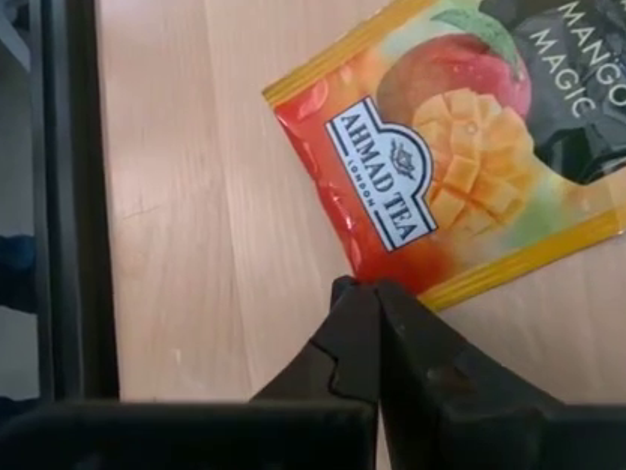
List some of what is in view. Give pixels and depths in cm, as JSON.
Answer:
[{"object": "orange tea sachet", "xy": [502, 135], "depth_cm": 9.4}]

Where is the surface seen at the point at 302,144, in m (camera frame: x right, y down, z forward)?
(-0.002, -0.021, 0.112)

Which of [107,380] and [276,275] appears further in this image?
[107,380]

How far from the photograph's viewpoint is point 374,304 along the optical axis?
9.0 cm

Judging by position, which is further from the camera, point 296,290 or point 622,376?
point 296,290

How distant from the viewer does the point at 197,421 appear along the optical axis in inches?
1.35

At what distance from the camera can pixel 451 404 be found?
0.058m

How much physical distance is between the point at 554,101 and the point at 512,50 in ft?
0.044

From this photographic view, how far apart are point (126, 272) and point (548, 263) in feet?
0.376

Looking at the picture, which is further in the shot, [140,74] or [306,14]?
[140,74]

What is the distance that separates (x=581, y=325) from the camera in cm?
8.9

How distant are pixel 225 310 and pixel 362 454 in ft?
0.307

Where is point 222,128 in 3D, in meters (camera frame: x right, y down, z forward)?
(-0.025, -0.030, 0.137)

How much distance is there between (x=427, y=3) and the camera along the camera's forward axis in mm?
102

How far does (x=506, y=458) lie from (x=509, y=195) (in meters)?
0.060

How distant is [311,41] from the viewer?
12.6 centimetres

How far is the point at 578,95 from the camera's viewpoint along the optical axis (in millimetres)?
89

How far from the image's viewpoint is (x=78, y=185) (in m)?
0.164
